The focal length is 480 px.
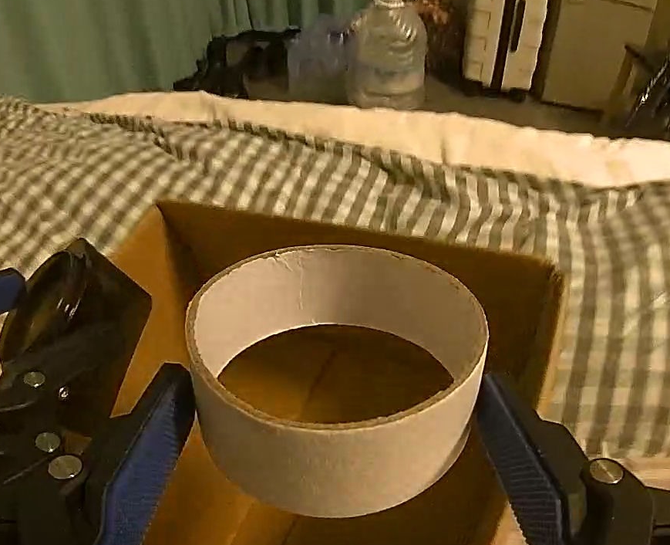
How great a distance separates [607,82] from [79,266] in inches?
77.49

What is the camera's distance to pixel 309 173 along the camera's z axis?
0.407 meters

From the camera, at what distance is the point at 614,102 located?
1.338m

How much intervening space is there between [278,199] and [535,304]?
0.246 m

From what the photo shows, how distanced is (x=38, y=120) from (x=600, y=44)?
181.2 centimetres

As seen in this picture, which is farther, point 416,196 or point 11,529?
point 416,196

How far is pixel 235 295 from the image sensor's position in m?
0.139

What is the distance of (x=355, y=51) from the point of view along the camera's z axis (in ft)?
4.893

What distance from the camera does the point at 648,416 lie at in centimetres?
21.0

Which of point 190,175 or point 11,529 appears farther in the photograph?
point 190,175

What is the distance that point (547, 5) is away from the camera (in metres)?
1.450

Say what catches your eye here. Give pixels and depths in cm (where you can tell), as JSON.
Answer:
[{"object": "wide white cardboard ring", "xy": [337, 446]}, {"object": "open cardboard box", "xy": [150, 263], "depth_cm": 26.6}]

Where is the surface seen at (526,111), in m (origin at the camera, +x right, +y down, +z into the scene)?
(0.739, -0.610, 1.649)

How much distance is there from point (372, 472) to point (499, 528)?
0.065 meters

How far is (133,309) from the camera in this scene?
0.185 m

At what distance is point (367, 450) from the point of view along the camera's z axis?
0.086 m

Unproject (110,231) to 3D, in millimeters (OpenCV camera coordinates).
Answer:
(-179, -31, 350)

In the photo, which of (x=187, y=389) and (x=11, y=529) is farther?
(x=187, y=389)
